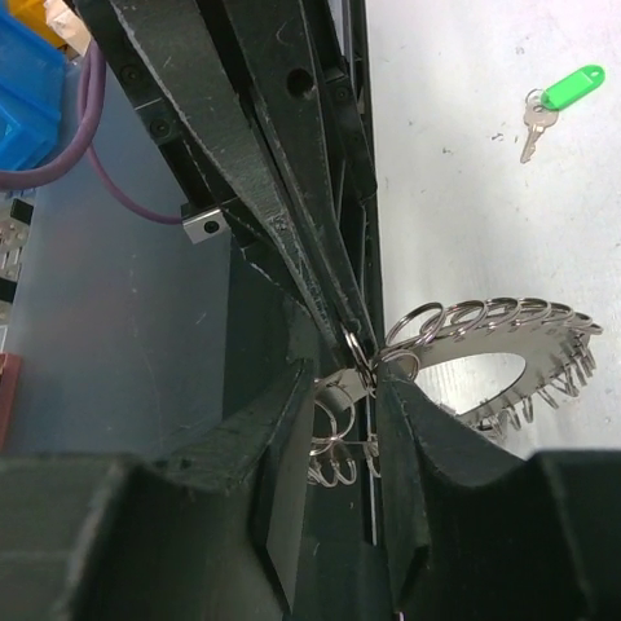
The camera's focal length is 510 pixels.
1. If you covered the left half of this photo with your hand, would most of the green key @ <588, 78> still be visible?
yes
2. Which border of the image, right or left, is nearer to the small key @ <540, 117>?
right
